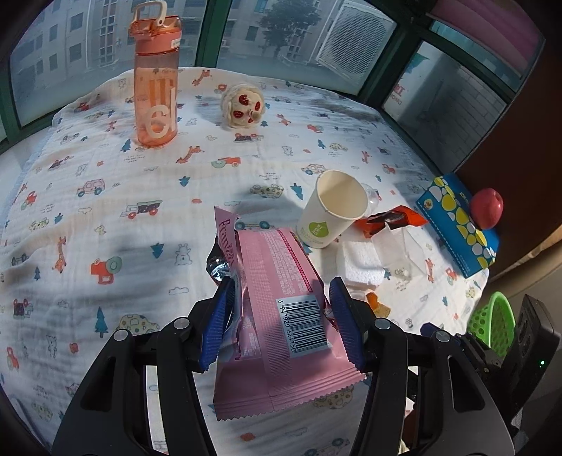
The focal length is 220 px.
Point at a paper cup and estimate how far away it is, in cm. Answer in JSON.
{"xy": [338, 201], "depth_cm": 27.2}
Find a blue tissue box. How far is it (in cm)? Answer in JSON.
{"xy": [443, 203], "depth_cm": 35.6}
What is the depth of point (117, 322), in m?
0.156
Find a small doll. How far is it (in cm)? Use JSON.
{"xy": [242, 105], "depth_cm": 33.0}
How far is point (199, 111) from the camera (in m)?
0.381
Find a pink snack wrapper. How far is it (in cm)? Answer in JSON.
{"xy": [281, 355], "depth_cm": 8.8}
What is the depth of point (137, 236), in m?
0.213
